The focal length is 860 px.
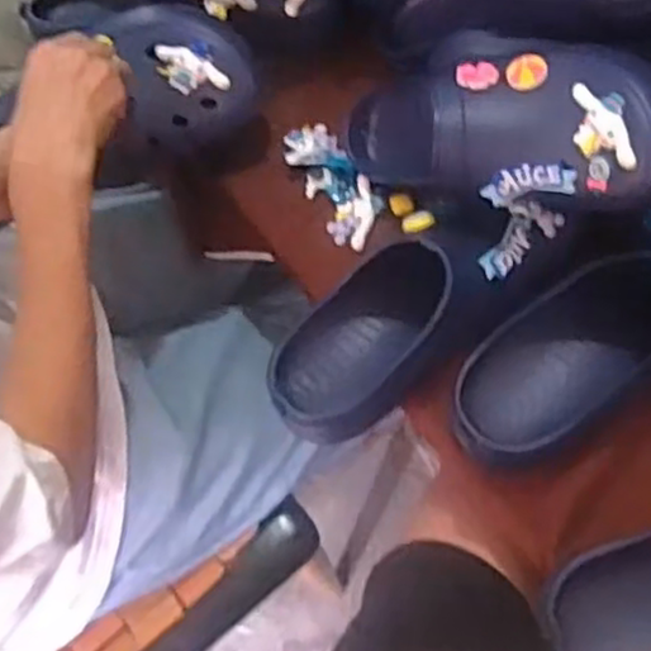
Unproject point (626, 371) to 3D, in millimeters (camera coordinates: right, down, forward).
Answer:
(211, 32, 591)

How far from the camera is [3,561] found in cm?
53.4

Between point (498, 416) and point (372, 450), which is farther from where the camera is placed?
point (372, 450)

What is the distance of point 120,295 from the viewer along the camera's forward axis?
2.877 ft

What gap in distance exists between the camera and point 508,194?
0.56 metres

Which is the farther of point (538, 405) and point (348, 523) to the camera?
point (348, 523)

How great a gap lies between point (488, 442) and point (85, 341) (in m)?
0.27

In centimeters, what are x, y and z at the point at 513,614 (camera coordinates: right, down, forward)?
(14.4, 21.5, 67.4)

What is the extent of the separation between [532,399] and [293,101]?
0.34 metres

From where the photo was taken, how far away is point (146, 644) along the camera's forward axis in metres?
0.80

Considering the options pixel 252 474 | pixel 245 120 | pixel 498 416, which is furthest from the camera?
pixel 252 474

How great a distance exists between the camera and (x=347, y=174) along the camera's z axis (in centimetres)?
71.0

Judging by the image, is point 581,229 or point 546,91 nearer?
point 546,91

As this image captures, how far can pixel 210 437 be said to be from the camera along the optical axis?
0.77 meters

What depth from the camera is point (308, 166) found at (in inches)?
28.31

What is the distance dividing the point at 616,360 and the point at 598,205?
0.12 metres

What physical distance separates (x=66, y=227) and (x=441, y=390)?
27.8 cm

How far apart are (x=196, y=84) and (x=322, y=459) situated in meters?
0.37

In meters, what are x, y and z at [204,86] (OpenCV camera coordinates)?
(-0.095, -0.189, 0.672)

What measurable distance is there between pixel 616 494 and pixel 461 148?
0.26 m

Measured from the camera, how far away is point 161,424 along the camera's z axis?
764 mm

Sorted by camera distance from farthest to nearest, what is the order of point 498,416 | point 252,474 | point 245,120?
point 252,474
point 245,120
point 498,416

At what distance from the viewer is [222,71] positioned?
66.7 centimetres
